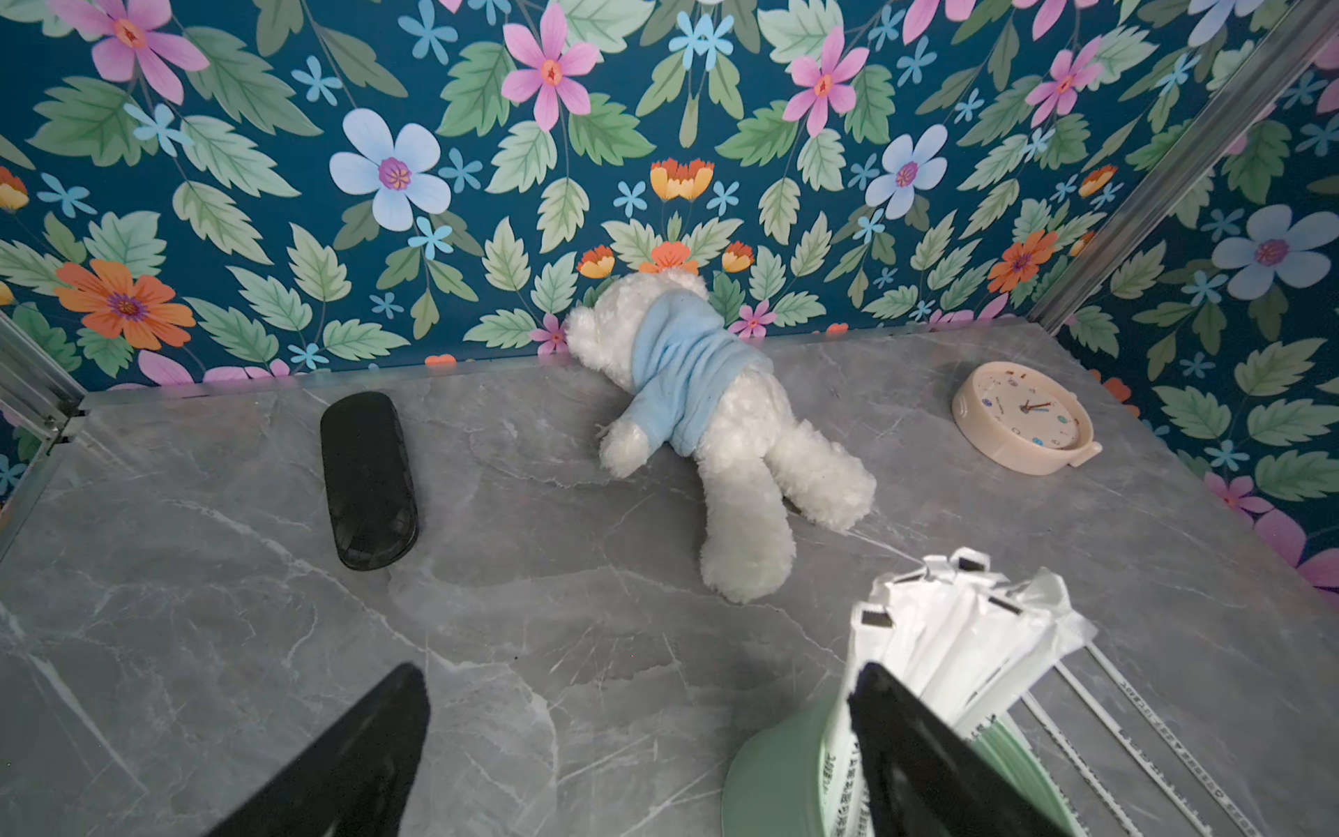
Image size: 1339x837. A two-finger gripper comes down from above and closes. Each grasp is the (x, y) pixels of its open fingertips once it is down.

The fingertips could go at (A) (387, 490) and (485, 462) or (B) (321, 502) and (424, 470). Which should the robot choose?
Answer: B

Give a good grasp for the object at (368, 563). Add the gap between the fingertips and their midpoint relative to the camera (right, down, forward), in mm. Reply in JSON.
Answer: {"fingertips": [[321, 502], [425, 469]], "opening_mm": 81, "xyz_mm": [-234, 52, 402]}

